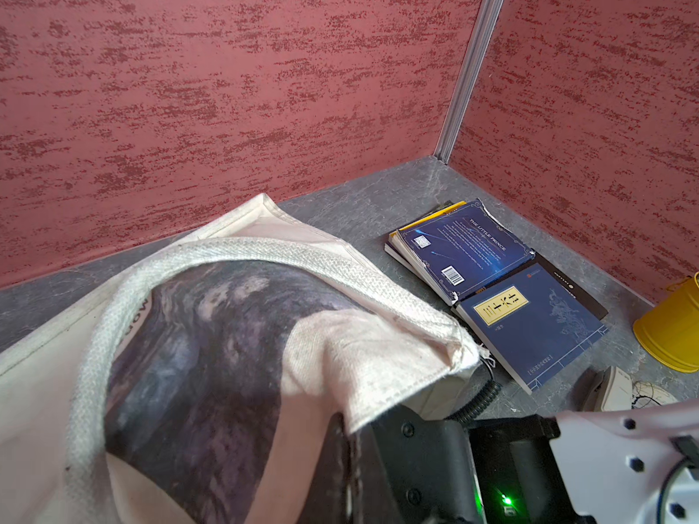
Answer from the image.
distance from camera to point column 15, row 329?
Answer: Point column 15, row 329 sits about 385 mm away.
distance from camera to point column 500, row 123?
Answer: Point column 500, row 123 sits about 735 mm away.
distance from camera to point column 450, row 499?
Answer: Point column 450, row 499 sits about 138 mm away.
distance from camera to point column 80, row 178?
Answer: Point column 80, row 178 sits about 415 mm away.
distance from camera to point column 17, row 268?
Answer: Point column 17, row 268 sits about 437 mm away.
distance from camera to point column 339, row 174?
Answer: Point column 339, row 174 sits about 699 mm away.
